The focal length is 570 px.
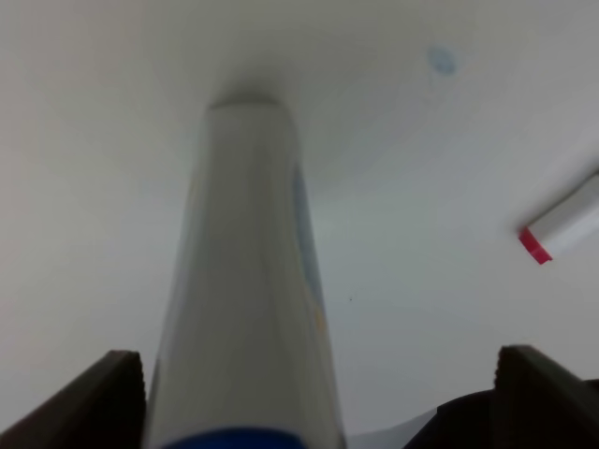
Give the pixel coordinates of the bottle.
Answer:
[248,282]

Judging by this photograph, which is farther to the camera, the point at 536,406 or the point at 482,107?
the point at 482,107

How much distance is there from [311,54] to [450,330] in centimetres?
14.0

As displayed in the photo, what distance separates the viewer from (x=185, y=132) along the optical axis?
0.638 ft

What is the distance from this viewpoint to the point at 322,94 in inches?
7.51

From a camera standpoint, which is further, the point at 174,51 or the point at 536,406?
the point at 174,51

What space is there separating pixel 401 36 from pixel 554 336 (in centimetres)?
16.0

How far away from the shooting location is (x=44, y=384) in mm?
251

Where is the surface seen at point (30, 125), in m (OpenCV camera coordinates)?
(-0.088, -0.031, 0.188)

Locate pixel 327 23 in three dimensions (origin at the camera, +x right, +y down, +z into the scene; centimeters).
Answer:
(0.9, -6.2, 17.9)

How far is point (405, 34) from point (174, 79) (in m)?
0.075

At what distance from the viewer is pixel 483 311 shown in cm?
25.0

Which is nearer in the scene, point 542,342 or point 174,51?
point 174,51

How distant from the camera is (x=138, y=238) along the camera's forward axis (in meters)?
0.215

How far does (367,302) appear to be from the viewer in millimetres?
241

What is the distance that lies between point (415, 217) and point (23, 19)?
14.8cm

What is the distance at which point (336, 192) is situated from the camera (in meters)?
0.211

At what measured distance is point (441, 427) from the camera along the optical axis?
28.7 cm
